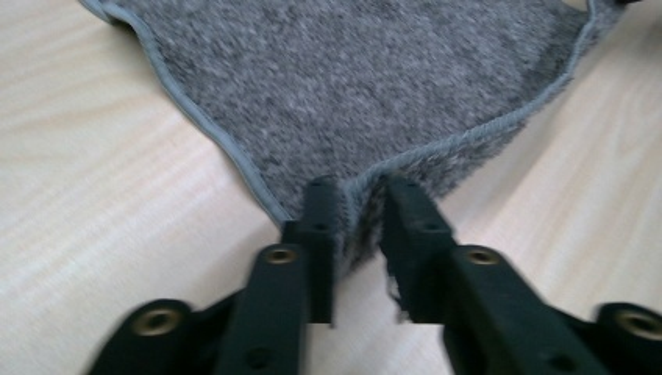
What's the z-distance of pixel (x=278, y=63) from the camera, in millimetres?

approximately 169mm

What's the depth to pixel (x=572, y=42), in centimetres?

approximately 22.0cm

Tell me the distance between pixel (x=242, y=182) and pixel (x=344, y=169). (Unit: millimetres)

approximately 42mm

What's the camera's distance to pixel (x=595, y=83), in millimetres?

approximately 221mm

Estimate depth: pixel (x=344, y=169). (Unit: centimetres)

approximately 14.1cm

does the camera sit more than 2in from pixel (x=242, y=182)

yep

